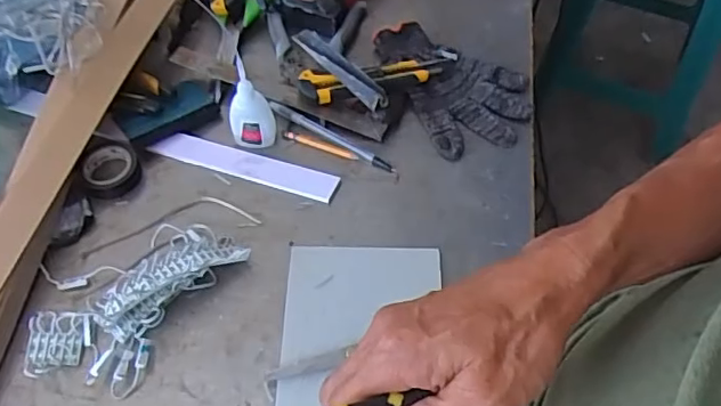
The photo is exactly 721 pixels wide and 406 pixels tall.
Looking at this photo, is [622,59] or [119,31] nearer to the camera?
[119,31]

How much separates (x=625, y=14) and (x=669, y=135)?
1.198 feet

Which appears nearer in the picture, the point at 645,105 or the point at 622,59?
the point at 645,105

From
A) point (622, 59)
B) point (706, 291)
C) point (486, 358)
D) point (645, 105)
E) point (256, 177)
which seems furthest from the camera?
point (622, 59)

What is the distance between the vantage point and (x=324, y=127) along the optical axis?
0.676 m

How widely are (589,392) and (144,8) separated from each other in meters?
0.628

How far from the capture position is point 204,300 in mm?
581

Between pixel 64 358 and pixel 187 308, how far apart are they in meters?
0.107

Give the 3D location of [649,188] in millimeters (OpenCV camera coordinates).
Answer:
(146, -7, 326)

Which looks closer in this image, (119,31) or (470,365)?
(470,365)

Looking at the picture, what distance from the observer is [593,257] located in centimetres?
29.7

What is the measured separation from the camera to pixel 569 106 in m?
1.570

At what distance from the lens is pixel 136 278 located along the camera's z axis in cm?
55.9

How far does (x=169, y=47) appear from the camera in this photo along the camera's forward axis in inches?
29.51

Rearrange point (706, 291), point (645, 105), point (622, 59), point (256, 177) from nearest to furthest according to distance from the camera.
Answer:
point (706, 291), point (256, 177), point (645, 105), point (622, 59)

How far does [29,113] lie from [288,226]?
1.084 feet

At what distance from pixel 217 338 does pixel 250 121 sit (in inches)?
8.42

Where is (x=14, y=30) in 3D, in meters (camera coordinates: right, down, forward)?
(-0.361, -0.180, 0.671)

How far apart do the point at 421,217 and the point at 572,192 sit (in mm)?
1122

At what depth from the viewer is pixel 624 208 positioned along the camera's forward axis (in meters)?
0.313

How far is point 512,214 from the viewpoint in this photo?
2.033ft

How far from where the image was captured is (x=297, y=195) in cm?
63.5

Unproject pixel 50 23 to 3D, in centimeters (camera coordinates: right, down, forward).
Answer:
(-33.7, -19.6, 70.1)
